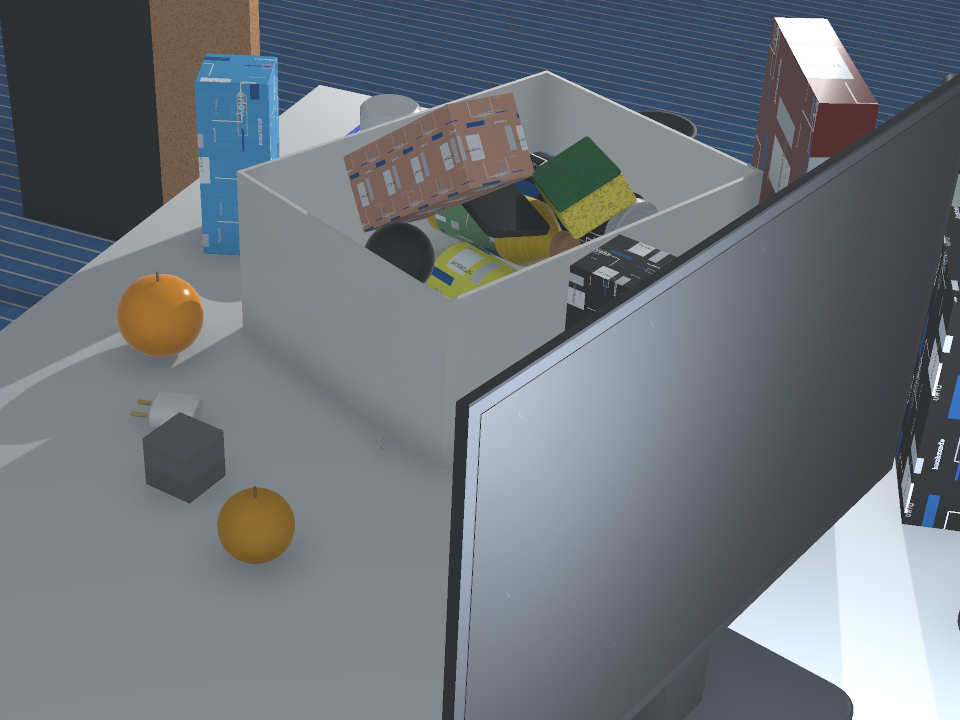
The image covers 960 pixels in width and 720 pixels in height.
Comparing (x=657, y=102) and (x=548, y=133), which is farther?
(x=657, y=102)

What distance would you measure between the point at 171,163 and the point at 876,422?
195.2 centimetres

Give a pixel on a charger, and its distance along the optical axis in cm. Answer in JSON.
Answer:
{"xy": [170, 407], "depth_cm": 145.2}

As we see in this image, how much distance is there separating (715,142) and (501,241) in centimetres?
248.7

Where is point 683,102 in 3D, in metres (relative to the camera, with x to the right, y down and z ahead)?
(0.518, -0.655, 4.172)

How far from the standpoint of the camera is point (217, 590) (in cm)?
128.7

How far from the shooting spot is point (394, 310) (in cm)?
140.2

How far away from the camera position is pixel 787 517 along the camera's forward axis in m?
1.160

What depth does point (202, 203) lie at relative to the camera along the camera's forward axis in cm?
169.9

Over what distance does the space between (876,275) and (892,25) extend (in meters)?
3.796

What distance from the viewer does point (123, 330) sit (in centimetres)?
153.1

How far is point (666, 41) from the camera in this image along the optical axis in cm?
451.3

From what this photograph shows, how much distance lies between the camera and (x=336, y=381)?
59.64 inches

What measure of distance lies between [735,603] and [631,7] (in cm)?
377.6

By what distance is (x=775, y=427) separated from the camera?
1075mm

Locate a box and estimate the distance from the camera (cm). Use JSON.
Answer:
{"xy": [439, 161], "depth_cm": 141.4}

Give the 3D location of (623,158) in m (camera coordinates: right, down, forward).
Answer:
(0.149, -0.209, 1.704)

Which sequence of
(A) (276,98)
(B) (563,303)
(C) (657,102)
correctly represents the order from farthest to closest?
(C) (657,102) > (A) (276,98) > (B) (563,303)

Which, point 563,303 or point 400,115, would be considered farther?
point 400,115
